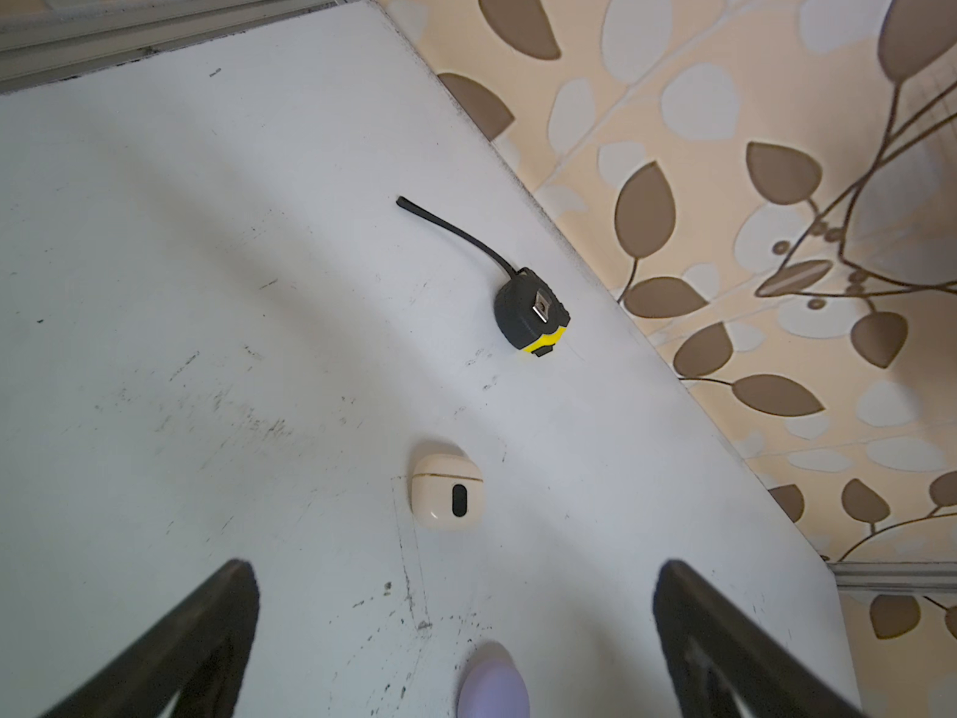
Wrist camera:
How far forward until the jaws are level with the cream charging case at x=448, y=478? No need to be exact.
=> 144 millimetres
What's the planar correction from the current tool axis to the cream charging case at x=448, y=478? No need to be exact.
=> Left: 6 millimetres, down: 105 millimetres
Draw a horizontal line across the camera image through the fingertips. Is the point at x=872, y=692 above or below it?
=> Below
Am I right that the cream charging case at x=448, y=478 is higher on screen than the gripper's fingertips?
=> Yes
